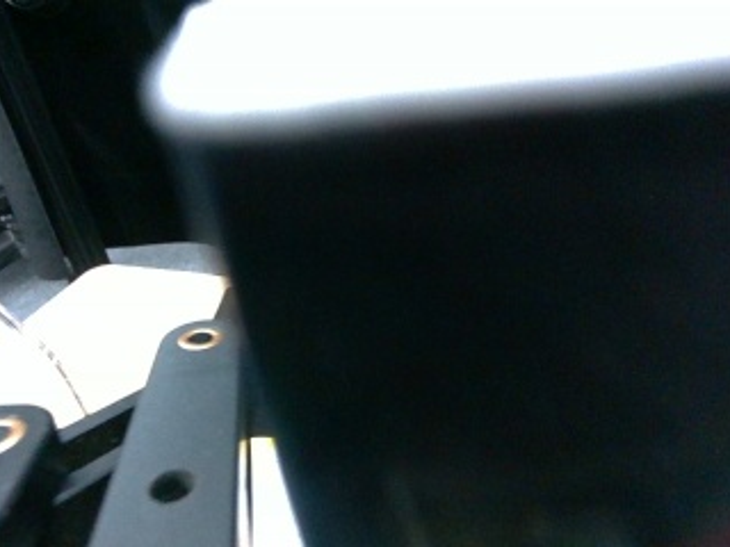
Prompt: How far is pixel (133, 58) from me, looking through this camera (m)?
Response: 1.183 metres

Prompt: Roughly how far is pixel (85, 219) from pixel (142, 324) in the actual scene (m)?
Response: 1.102 metres

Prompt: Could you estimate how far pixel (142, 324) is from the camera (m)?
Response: 0.488 metres

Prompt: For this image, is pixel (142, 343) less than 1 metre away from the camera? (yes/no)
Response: yes

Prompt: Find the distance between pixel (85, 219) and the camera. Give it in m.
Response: 1.399 metres

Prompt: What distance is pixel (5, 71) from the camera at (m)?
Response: 1.107 metres

